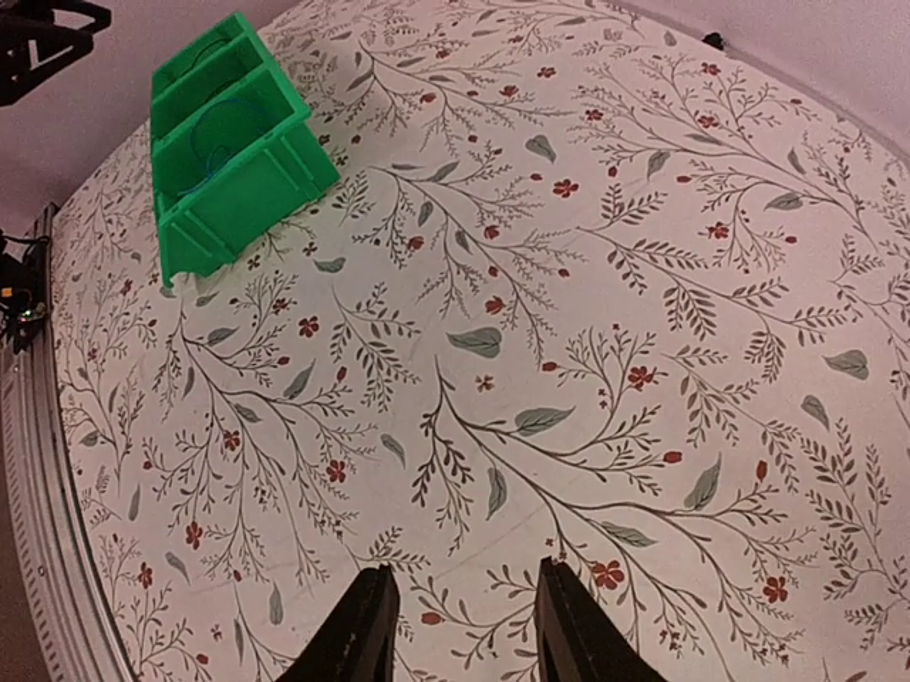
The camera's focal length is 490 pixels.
How far are the tips of the gripper jaws from the green three-compartment bin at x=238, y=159? Report lengths in m.
0.320 m.

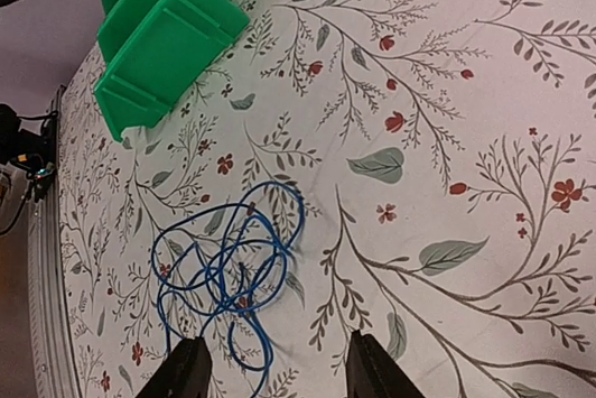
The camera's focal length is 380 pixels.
How far are the tips of the gripper jaws from the green three-compartment bin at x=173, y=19? Report lengths in m.
0.270 m.

